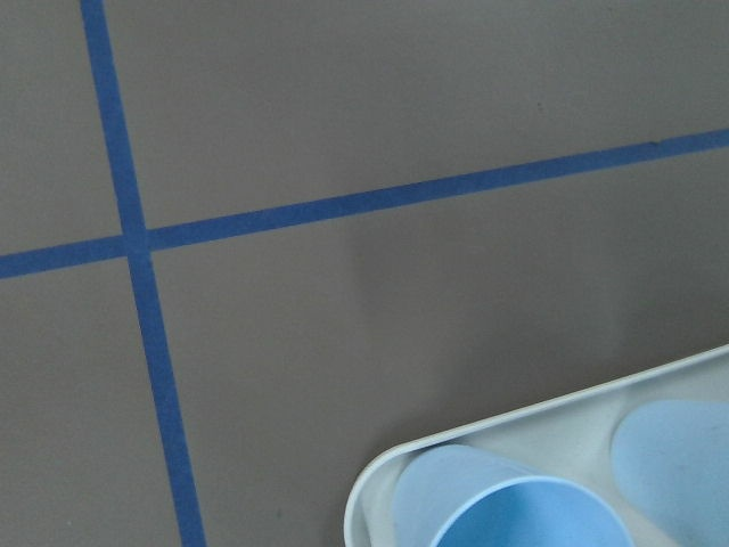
Less than 60 centimeters from the camera: is that where the surface at <646, 366> is?
=> yes
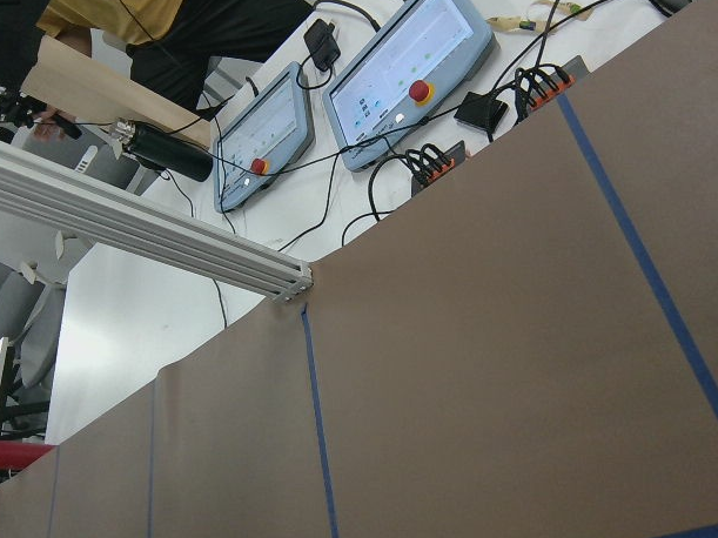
Less than 200 centimeters from the camera: is that where the surface at <424, 41> is?
=> yes
